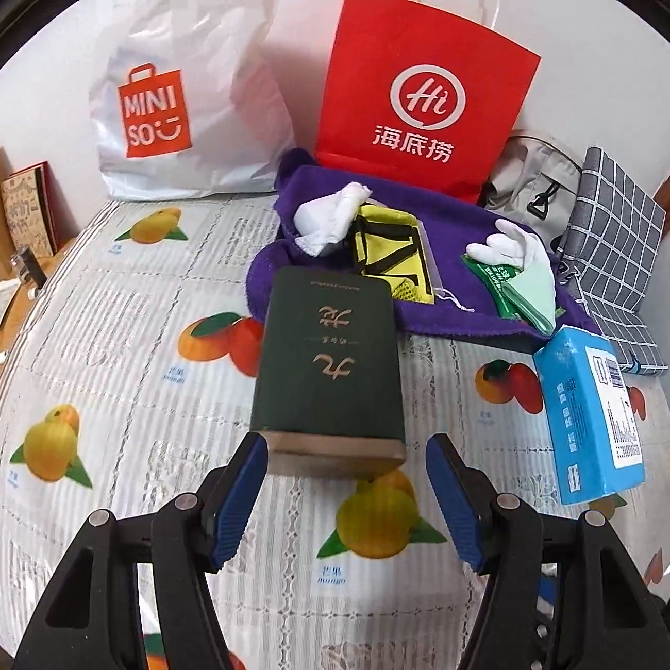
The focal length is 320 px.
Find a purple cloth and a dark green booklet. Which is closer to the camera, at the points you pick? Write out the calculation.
Purple cloth: at (453, 224), depth ≈ 37.2 cm
Dark green booklet: at (327, 410), depth ≈ 15.2 cm
Depths: 15.2 < 37.2
Closer to the camera: dark green booklet
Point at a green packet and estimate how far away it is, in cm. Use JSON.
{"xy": [493, 275], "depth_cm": 31.0}
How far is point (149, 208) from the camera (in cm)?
28.8
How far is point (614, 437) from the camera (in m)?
0.187
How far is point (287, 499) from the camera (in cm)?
18.2
